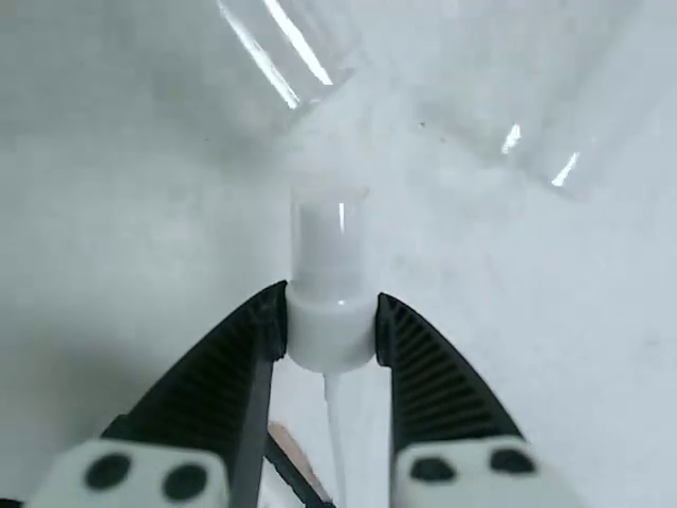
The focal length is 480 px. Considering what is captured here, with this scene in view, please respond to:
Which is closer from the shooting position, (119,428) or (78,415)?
(119,428)

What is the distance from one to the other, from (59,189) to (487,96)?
159 millimetres

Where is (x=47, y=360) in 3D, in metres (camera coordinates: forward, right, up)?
(0.201, -0.126, -0.044)

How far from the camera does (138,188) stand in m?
0.178

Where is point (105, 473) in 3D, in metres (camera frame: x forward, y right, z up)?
(0.072, -0.037, -0.033)

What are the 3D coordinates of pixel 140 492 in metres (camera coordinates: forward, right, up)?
(0.069, -0.030, -0.034)

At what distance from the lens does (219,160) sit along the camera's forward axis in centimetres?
17.5

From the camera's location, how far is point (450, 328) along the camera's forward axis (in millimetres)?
198

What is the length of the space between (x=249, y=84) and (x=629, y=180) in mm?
143

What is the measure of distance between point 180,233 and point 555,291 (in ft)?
0.494

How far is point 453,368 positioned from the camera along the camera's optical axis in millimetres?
102

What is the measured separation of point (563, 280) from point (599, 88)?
73 mm

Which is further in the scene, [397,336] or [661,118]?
[661,118]

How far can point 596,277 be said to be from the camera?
191 millimetres

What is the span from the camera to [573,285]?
0.631 ft

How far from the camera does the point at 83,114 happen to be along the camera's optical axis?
169mm

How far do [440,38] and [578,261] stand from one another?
0.100 metres

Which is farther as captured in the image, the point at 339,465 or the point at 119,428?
the point at 339,465

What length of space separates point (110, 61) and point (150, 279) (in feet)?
0.264

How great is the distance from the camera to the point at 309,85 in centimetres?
16.6

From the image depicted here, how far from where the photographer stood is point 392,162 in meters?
0.175
